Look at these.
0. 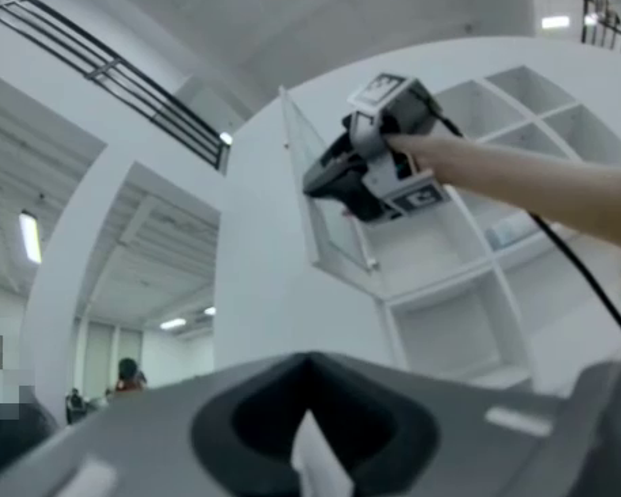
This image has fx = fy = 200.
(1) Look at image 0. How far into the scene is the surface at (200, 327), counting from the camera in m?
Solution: About 4.58 meters
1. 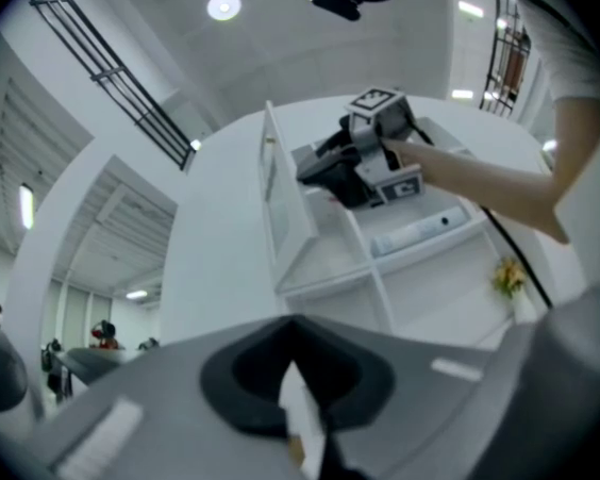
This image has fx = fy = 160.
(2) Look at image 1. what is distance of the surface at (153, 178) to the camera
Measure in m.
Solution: About 1.10 meters
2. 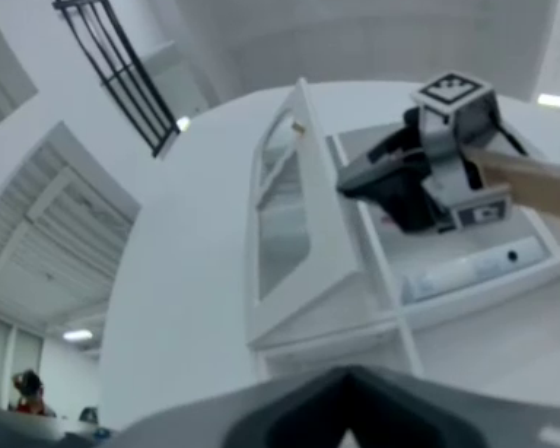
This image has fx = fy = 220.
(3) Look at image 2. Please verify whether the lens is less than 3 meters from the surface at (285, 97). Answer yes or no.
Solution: Yes
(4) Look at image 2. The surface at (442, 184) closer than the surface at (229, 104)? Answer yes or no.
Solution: Yes
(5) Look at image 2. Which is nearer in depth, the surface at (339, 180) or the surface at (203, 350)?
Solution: The surface at (339, 180)
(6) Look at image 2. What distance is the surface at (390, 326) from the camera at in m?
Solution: About 0.32 meters
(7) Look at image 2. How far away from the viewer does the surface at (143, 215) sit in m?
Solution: About 1.44 meters
